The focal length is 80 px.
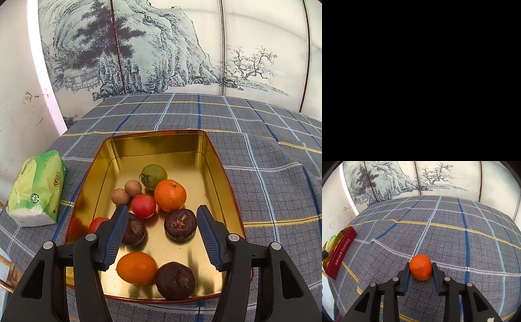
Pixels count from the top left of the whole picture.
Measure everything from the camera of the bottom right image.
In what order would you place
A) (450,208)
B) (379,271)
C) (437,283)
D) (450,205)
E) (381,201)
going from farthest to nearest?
(381,201) → (450,205) → (450,208) → (379,271) → (437,283)

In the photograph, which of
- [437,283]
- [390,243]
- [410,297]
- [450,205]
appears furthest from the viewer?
[450,205]

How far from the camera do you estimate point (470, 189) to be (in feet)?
1.187

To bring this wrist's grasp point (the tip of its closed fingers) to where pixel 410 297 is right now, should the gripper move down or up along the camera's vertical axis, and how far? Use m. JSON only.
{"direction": "down", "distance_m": 0.045}

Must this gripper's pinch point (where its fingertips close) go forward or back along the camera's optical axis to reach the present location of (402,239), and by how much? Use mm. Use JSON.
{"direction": "forward", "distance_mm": 53}

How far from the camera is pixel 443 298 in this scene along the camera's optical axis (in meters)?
0.091

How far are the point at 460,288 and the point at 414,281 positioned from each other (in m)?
0.076

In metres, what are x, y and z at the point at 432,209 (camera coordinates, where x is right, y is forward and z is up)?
(0.045, 0.268, 0.135)

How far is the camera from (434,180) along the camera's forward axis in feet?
1.375

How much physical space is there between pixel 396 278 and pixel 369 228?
0.270 m

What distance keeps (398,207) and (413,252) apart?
292 millimetres

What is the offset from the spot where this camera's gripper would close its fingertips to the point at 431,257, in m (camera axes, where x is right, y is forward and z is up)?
(0.018, 0.011, 0.013)

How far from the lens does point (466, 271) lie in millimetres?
111

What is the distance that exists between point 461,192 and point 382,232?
0.588 m

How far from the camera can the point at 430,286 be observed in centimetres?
10.7

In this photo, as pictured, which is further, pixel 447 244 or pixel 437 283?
pixel 447 244

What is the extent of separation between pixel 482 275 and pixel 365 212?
75.7 centimetres

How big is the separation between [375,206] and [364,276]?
639 millimetres

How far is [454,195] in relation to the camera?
45.4cm

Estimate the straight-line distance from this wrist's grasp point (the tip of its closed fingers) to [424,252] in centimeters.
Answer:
3.0

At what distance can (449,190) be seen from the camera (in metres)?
0.442

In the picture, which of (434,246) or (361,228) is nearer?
(434,246)

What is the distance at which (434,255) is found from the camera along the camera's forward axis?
0.467ft

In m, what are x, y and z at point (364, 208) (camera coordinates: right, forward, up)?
(-0.765, 0.734, 0.496)

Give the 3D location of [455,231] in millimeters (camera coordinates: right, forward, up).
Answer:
(86, 177, 34)

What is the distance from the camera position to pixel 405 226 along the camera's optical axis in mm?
216

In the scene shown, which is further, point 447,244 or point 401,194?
point 401,194
